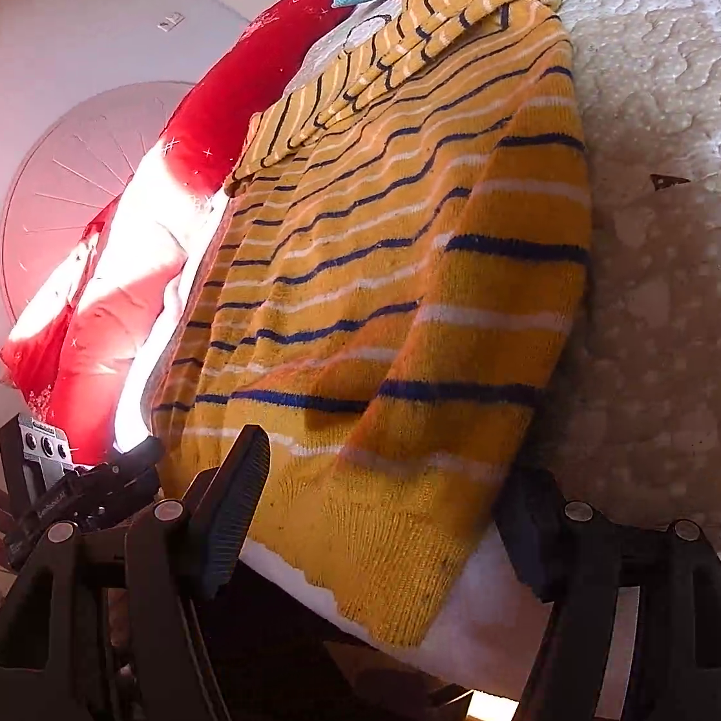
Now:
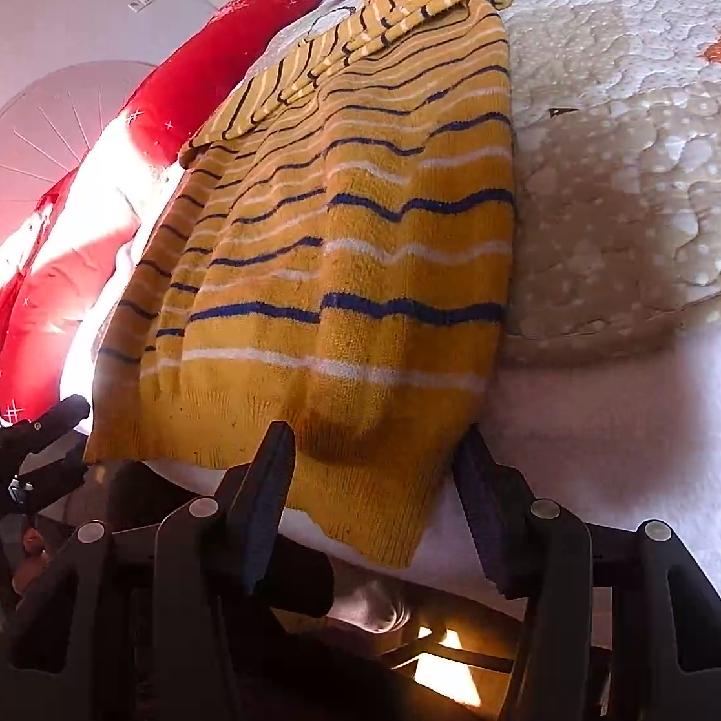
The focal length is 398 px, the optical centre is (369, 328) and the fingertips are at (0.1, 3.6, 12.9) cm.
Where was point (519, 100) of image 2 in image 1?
[610, 155]
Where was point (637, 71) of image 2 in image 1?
out of view
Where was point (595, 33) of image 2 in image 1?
[687, 54]
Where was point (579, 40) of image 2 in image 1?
[668, 64]
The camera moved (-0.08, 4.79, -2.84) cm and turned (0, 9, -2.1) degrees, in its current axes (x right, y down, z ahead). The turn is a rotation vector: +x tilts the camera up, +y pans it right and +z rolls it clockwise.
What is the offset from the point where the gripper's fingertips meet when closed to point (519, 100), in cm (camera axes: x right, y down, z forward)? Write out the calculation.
In image 1: (610, 155)
Lens distortion: too large to triangulate
Estimated depth ~ 15.5 cm
Right of the camera ~ 7.0 cm
Down from the camera ~ -10.7 cm
From the fingertips = (right, down, depth) - fingertips = (7.0, -10.7, 15.5) - (0.1, 3.6, 12.9) = (6.9, -14.3, 2.6) cm
Would the fingertips close on that exact spot? no
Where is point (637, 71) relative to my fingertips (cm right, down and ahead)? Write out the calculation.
In image 1: out of view, so can't triangulate
Estimated depth ~ 11.7 cm
Right of the camera ~ 11.7 cm
Down from the camera ~ -11.3 cm
From the fingertips = (right, down, depth) - fingertips = (11.7, -11.3, 11.7) - (0.1, 3.6, 12.9) = (11.6, -14.9, -1.2) cm
Would the fingertips close on that exact spot? no
